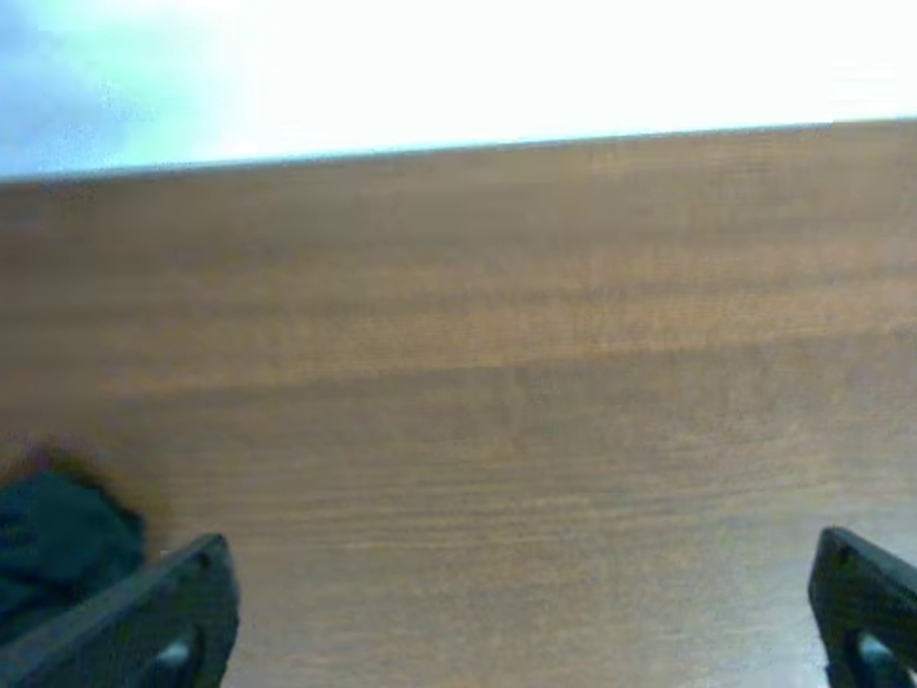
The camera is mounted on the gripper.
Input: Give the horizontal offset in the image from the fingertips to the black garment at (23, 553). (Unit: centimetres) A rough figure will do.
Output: left by 28
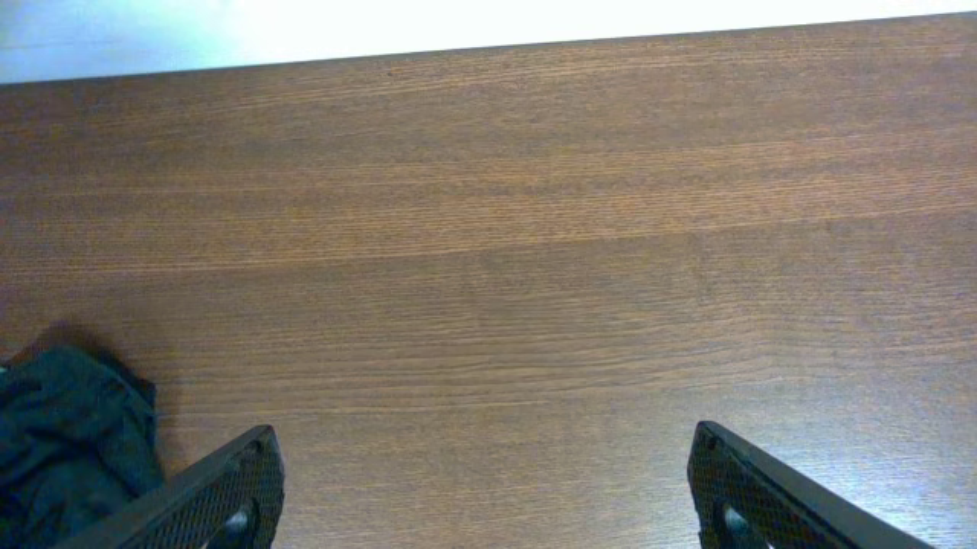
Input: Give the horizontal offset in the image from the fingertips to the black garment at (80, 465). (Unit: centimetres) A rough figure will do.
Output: left by 25
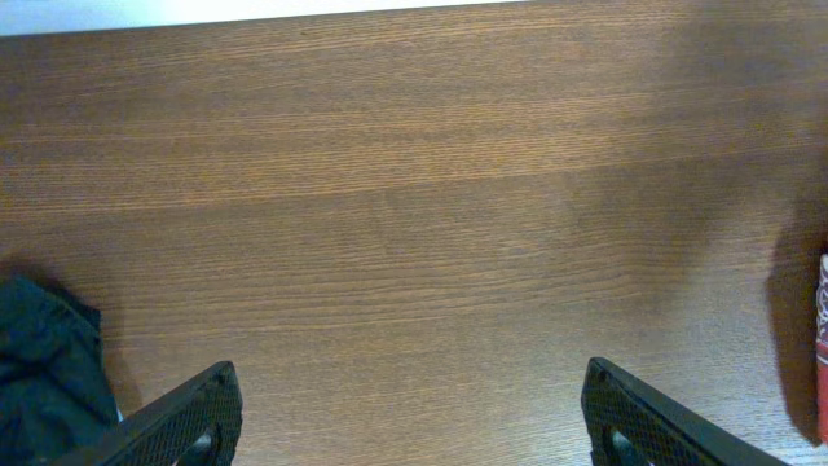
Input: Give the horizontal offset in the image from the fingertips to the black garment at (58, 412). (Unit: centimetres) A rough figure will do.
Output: left by 24
